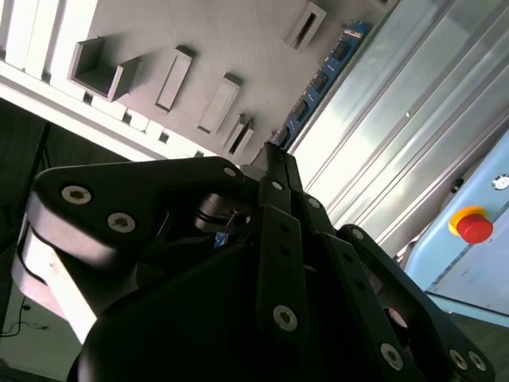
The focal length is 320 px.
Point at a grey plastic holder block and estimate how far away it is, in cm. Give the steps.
Pixel: (312, 16)
Edge pixels: (296, 21), (315, 33)
Size in the image = √((315 - 296)² + (33 - 21)²) = 22 px
Physical size ≈ 1.8 cm
Depth = focal length · physical size / size in the image = 320 · 1.8 / 22 = 26.2 cm
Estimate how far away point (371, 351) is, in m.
0.066
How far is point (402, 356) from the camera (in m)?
0.069
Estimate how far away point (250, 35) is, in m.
0.267
